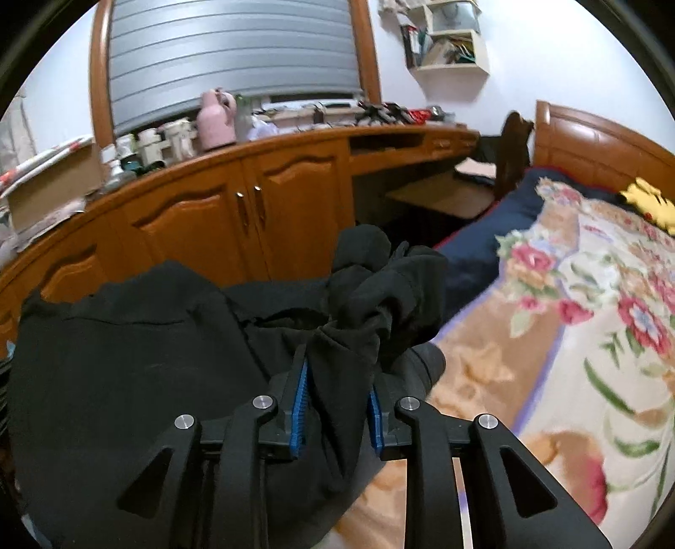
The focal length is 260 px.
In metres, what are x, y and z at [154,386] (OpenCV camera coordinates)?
(-0.117, 0.062, 0.136)

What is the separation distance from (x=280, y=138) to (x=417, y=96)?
1.346m

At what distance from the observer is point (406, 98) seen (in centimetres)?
144.1

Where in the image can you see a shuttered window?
(228, 58)

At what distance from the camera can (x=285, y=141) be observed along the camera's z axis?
0.743 metres

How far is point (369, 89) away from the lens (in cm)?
131.0

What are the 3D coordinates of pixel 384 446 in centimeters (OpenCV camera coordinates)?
(1.3, 4.2, 6.4)

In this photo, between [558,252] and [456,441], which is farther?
[558,252]

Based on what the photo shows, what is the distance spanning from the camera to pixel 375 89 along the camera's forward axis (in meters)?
1.316

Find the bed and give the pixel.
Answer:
(581, 338)

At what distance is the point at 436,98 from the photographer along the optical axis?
132.0 centimetres

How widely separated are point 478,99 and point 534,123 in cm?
40.3

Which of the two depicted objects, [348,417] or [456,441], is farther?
[348,417]

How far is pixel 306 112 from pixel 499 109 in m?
1.087

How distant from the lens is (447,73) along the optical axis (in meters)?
1.155

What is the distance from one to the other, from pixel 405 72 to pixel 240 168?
4.885 ft

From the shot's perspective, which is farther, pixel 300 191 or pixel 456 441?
pixel 300 191

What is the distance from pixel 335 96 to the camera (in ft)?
4.057

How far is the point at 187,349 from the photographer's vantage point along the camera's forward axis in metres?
0.165

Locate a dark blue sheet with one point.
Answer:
[476,253]
